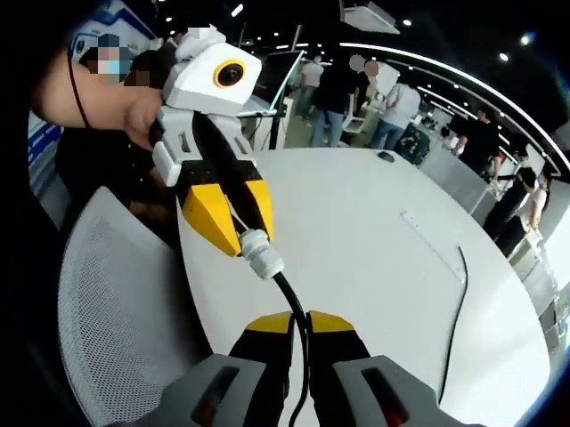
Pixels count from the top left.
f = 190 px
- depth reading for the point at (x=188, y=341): 213 mm
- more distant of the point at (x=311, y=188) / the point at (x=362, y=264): the point at (x=311, y=188)
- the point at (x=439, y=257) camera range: 410 mm
